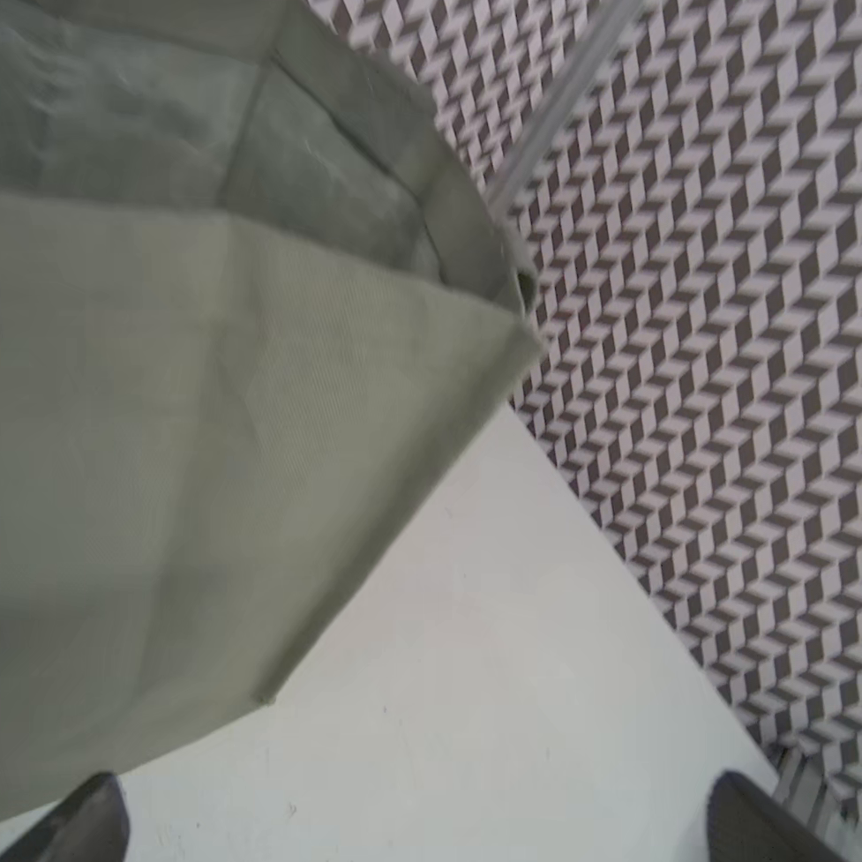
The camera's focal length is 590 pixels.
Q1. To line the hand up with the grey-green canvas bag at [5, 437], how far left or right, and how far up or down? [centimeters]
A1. 7.7 cm to the left, 3.0 cm up.

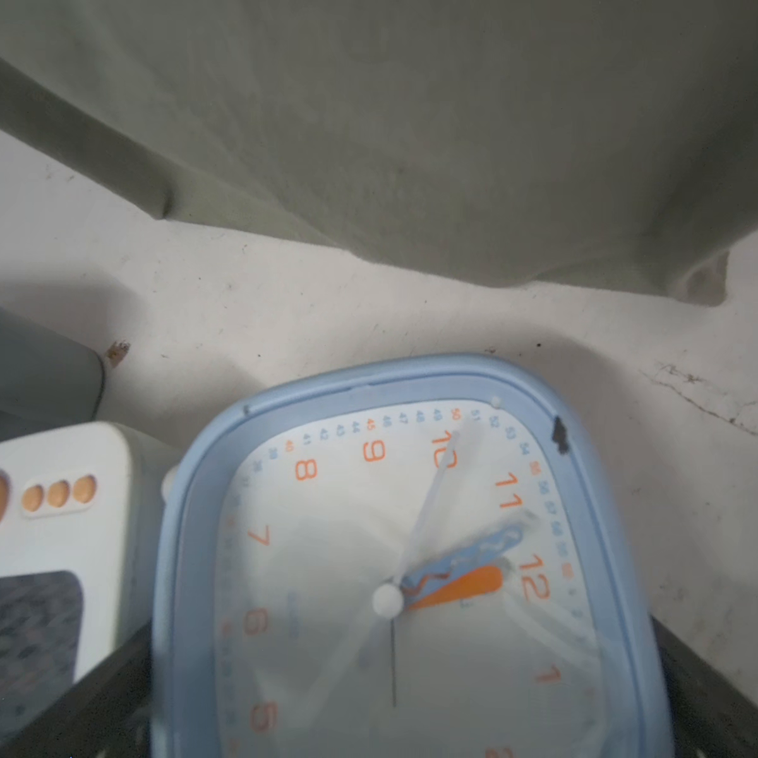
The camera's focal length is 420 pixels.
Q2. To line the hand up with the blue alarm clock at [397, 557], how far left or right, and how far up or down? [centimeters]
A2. 0.7 cm to the right, 1.8 cm up.

